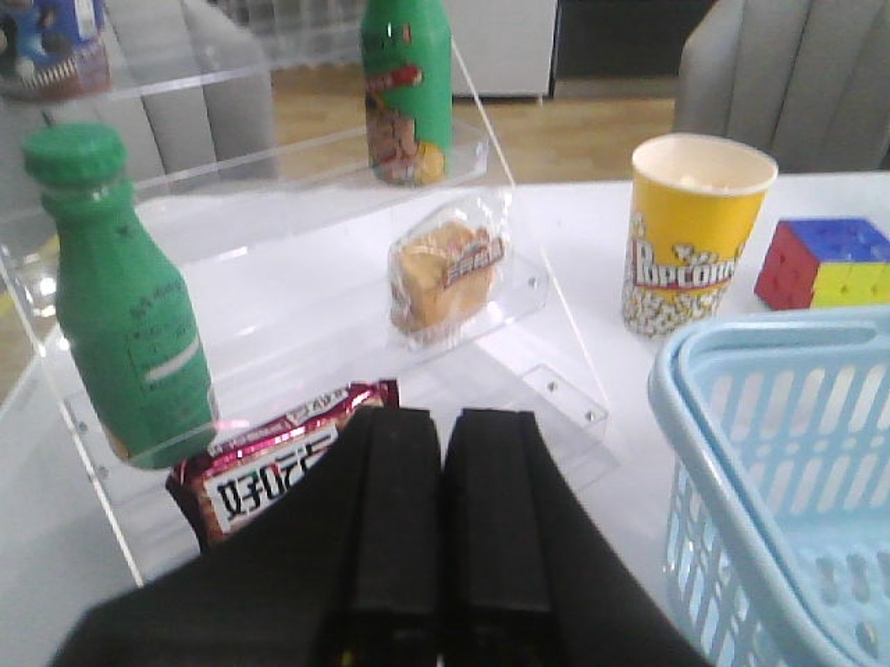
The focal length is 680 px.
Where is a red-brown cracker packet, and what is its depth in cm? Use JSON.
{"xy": [220, 487], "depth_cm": 37.8}
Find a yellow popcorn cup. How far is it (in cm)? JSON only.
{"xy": [690, 263], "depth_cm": 59.9}
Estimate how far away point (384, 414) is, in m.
0.111
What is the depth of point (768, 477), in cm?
44.7
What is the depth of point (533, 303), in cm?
55.0
